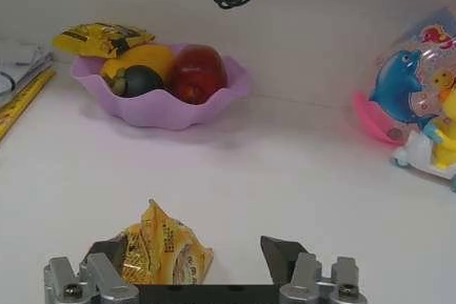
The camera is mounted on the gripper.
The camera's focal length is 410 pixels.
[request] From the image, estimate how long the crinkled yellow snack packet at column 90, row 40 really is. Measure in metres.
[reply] 0.10 metres
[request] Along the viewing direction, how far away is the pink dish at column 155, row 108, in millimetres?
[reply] 426 millimetres
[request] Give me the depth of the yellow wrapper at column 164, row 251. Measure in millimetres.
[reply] 226 millimetres
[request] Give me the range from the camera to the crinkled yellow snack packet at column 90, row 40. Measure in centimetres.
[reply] 51 centimetres
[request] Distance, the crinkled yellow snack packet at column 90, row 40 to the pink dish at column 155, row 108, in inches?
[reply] 6 inches
